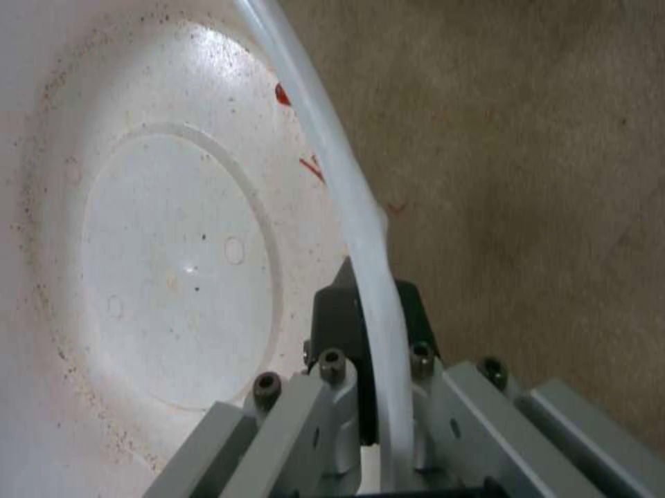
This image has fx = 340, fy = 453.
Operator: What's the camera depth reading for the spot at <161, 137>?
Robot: 6.9 inches
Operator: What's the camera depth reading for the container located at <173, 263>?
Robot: 7.3 inches
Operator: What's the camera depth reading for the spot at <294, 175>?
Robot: 6.5 inches
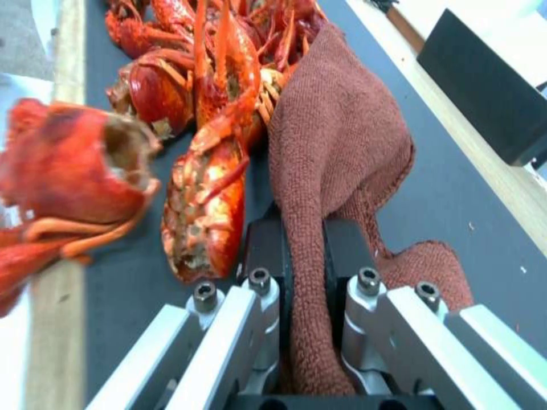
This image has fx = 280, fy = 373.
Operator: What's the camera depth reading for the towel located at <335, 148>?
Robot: 5.0 inches
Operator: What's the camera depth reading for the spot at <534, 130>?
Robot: 16.7 inches
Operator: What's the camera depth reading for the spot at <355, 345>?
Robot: 3.4 inches
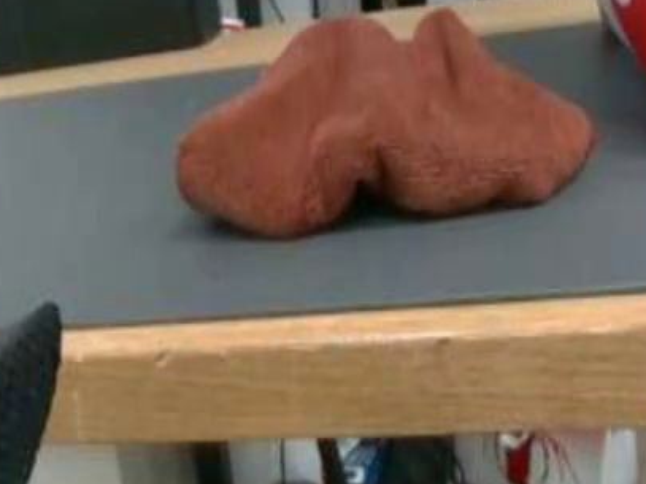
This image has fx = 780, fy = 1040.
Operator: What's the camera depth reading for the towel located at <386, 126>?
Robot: 10.1 inches
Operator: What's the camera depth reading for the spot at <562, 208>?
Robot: 9.8 inches
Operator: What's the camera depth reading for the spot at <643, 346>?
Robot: 7.2 inches
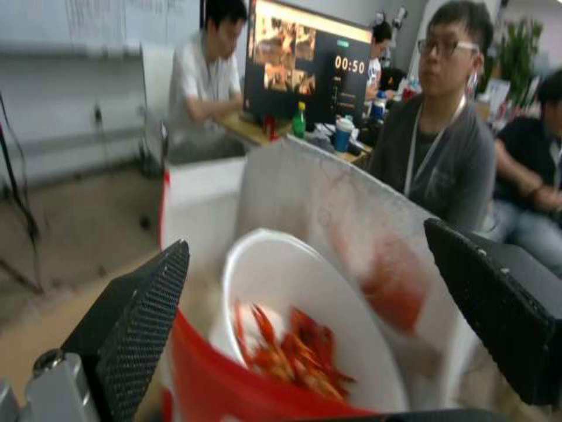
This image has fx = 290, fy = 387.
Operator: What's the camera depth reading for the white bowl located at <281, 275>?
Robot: 15.9 inches
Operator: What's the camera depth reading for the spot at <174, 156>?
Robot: 68.2 inches
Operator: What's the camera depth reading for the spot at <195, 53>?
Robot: 60.8 inches
